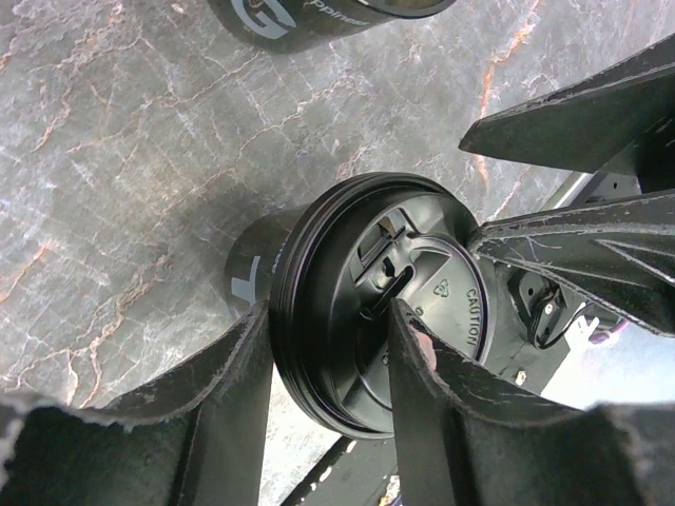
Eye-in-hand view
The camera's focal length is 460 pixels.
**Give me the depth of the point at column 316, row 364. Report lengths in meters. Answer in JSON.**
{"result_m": 0.13}

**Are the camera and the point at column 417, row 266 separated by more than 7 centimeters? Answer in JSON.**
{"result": true}

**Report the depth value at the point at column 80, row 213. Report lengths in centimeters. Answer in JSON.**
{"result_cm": 18}

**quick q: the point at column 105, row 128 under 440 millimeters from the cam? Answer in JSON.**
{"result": true}

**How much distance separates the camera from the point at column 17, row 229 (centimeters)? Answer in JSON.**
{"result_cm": 17}

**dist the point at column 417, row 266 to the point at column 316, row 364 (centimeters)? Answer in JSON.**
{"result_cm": 4}

